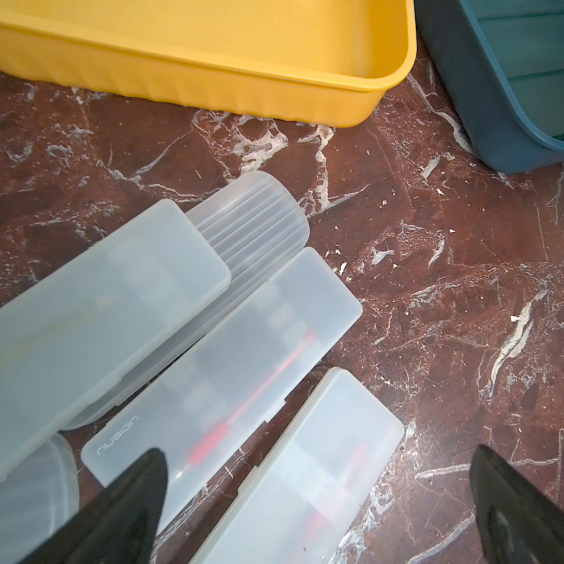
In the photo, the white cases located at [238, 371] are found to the left of the gripper.
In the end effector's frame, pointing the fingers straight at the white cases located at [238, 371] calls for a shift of 5.6 cm to the left and 6.8 cm down.
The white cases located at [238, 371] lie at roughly 22.5 cm from the camera.
